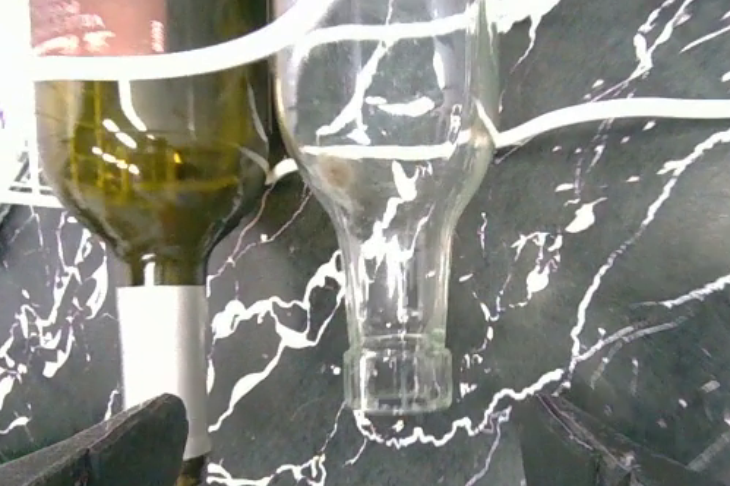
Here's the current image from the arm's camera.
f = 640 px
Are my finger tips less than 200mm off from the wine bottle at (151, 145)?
Yes

